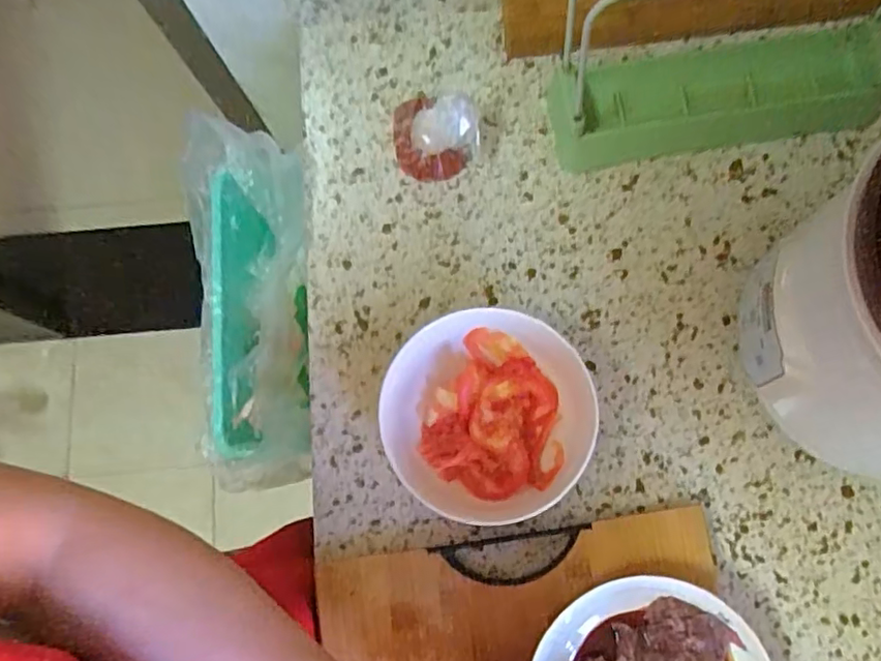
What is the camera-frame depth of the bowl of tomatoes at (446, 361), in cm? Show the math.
Opposite edges: (377, 416), (599, 416)
Physical size across the view ≈ 16.7 cm
Size in pixels = 599 - 377 = 222 px
Focal length ≈ 620 px
Depth = focal length · physical size / size in pixels = 620 · 16.7 / 222 = 46.6 cm
